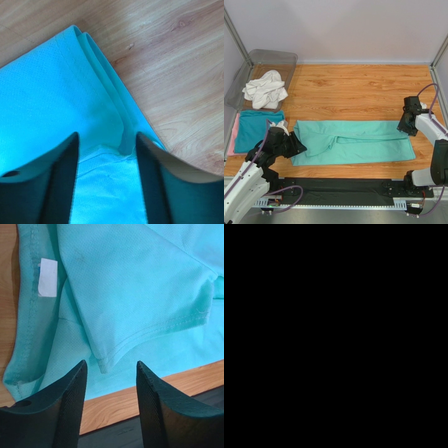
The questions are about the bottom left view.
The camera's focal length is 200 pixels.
### Along the approach direction, how far is the mint t-shirt @ (153, 280) past the fingertips, in m? No need to be exact.
0.09

### how far is the mint t-shirt @ (153, 280) off the gripper centerline, left or right, in m? No need to be exact.
right by 0.04

